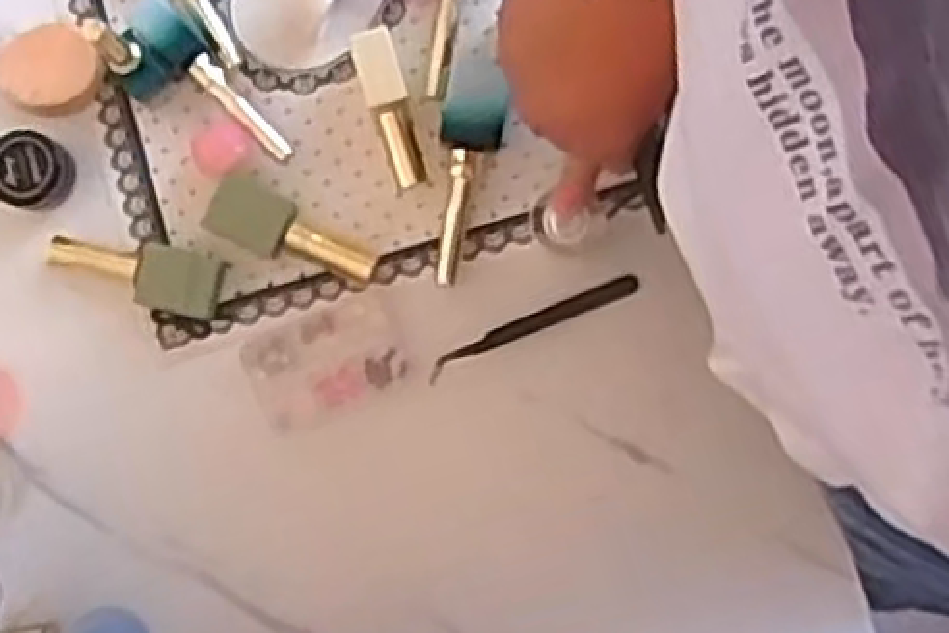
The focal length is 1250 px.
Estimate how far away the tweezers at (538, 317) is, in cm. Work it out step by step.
Opposite edges: (435, 363), (640, 280)
Physical span parallel to the image plane: about 11.1 cm
Span in pixels = sqrt((640 - 435)^2 + (363 - 280)^2) = 221 px
Distance = focal length * physical span / span in pixels = 1250 * 11.1 / 221 = 62.8 cm
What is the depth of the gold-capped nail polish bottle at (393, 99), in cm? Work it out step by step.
Opposite edges: (366, 29), (412, 191)
Physical span parallel to the image plane: about 8.5 cm
Span in pixels = sqrt((412 - 366)^2 + (191 - 29)^2) = 168 px
Distance = focal length * physical span / span in pixels = 1250 * 8.5 / 168 = 63.2 cm
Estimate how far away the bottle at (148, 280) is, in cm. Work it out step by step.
Opposite edges: (45, 257), (225, 292)
Physical span parallel to the image plane: about 9.4 cm
Span in pixels = sqrt((225 - 45)^2 + (292 - 257)^2) = 183 px
Distance = focal length * physical span / span in pixels = 1250 * 9.4 / 183 = 64.2 cm
